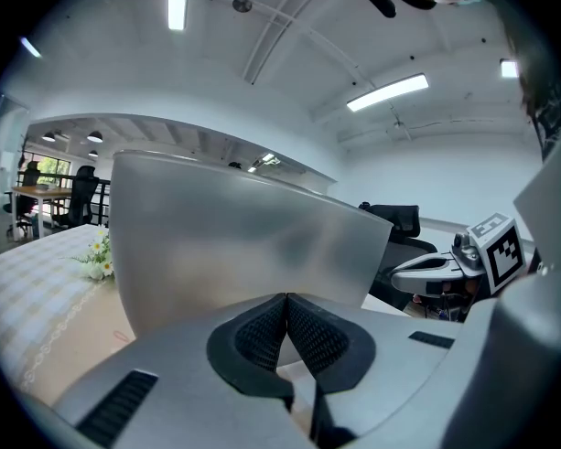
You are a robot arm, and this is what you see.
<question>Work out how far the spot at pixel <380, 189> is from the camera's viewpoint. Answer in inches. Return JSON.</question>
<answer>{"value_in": 107}</answer>
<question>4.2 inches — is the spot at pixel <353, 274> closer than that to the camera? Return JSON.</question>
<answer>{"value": false}</answer>
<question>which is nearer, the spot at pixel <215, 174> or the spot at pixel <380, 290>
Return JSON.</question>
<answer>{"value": "spot at pixel <215, 174>"}</answer>
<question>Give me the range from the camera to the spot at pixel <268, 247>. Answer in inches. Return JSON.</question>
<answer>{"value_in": 4}</answer>
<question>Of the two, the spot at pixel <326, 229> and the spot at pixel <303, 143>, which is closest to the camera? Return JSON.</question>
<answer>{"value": "spot at pixel <326, 229>"}</answer>
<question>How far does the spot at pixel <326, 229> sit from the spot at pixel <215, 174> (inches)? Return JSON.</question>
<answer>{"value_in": 4}</answer>
